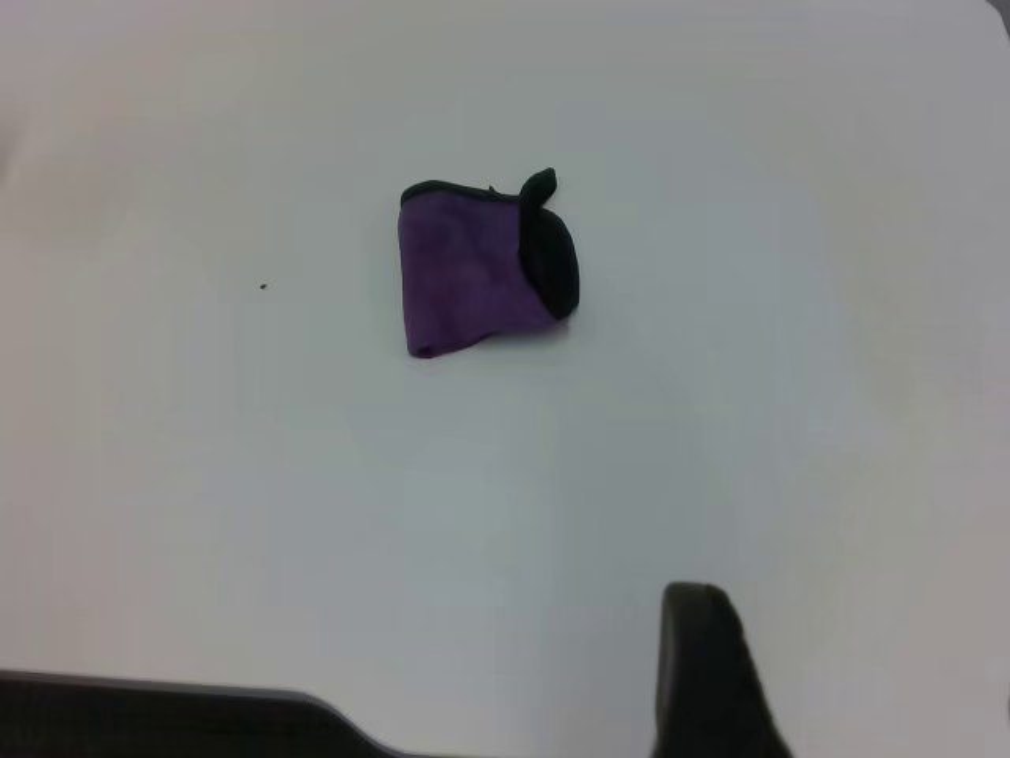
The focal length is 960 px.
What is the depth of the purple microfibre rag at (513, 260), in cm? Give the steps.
True size ~ 10.4 cm
Edge pixels: (402, 272), (573, 255)
Apparent size = sqrt((573 - 402)**2 + (272 - 255)**2) = 172 px
Depth = focal length * true size / apparent size = 960 * 10.4 / 172 = 58.0 cm
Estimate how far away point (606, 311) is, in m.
0.58
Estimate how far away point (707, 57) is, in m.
0.69
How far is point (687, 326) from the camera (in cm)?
57.6
